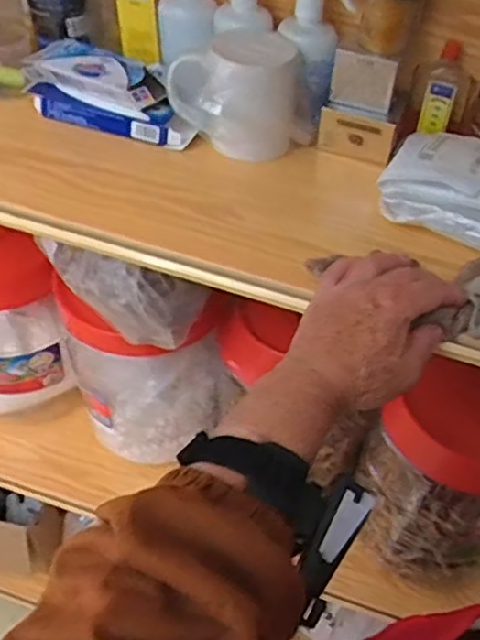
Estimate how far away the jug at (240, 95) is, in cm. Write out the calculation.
Edges: (167, 94), (296, 94)
True size ≈ 12.4 cm
Apparent size = 296 - 167 = 129 px
Focal length ≈ 650 px
Distance = focal length · true size / apparent size = 650 · 12.4 / 129 = 62.5 cm
